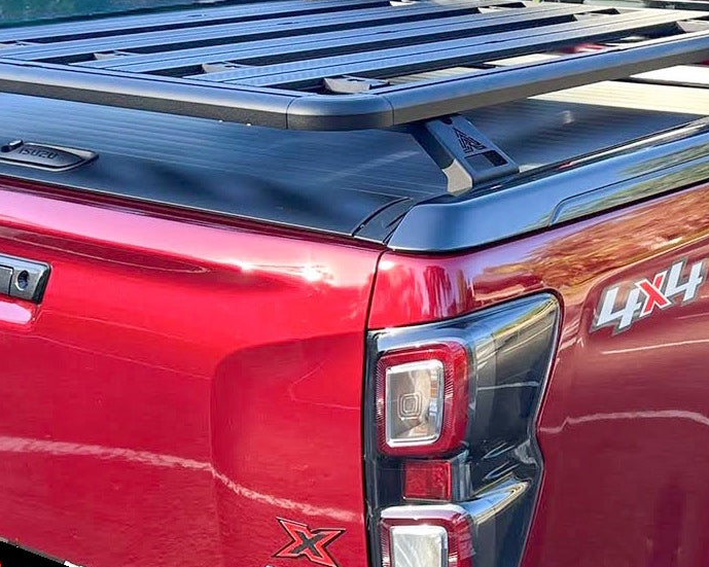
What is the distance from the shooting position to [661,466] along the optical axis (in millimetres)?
2266

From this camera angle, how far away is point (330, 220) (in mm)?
2059

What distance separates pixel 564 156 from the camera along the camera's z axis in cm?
245

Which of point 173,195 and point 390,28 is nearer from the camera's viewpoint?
point 173,195

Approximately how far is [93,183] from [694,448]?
1.05m

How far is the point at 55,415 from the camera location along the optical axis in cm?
233

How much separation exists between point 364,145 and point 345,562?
2.99 ft

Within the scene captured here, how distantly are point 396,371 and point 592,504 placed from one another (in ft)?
1.38

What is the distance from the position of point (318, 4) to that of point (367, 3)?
127 mm

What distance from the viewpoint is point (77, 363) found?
7.40 feet

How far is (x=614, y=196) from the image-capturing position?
221cm

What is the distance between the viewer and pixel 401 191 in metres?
2.24

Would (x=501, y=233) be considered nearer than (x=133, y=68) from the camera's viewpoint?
Yes

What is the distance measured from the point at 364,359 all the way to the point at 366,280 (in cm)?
11

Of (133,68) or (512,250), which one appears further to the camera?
(133,68)

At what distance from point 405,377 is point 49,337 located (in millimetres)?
642

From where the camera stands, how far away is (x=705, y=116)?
275 cm

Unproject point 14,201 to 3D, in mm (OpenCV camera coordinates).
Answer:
(-544, -132, 2333)

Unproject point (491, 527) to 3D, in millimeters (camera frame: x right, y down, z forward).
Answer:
(188, 336, 1980)

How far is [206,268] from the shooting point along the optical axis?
6.91ft

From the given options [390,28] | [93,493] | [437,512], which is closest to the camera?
[437,512]

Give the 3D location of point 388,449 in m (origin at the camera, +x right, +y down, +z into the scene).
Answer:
(0.05, 0.23, 1.96)

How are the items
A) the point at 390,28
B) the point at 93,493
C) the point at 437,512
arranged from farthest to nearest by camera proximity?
the point at 390,28 > the point at 93,493 > the point at 437,512
